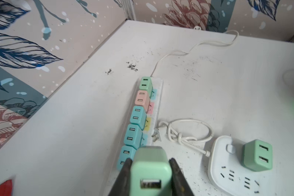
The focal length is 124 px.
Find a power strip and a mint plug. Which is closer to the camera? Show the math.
Power strip: at (158, 99), depth ~ 34.6 cm
Mint plug: at (151, 173), depth ~ 7.4 cm
Depths: 7.4 < 34.6
Closer: mint plug
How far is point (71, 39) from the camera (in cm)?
50.8
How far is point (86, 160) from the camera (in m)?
0.317
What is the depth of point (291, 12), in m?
0.405
